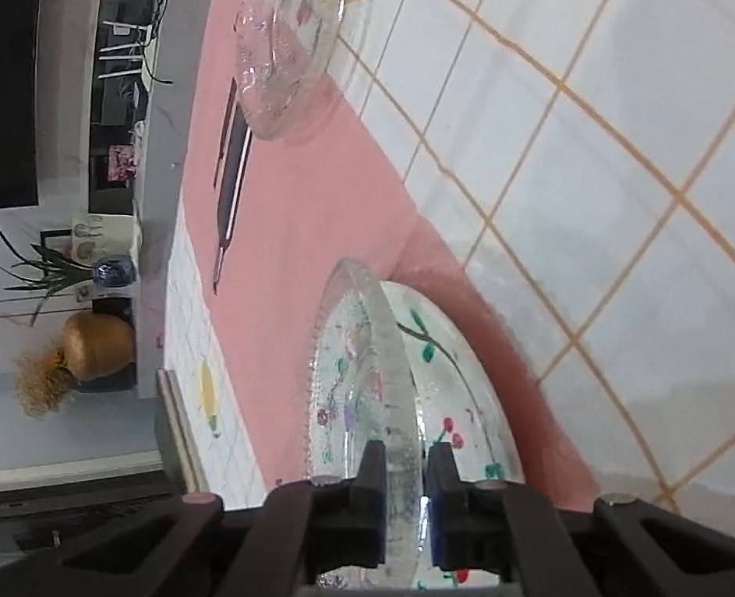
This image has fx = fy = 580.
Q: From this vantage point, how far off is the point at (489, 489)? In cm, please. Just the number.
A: 9.6
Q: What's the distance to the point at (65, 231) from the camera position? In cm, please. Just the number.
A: 207.5
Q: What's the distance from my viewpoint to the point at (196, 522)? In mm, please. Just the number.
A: 80
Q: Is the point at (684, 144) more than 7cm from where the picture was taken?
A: Yes
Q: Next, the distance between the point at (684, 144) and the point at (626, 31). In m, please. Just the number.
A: 0.034
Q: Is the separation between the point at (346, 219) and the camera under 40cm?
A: Yes
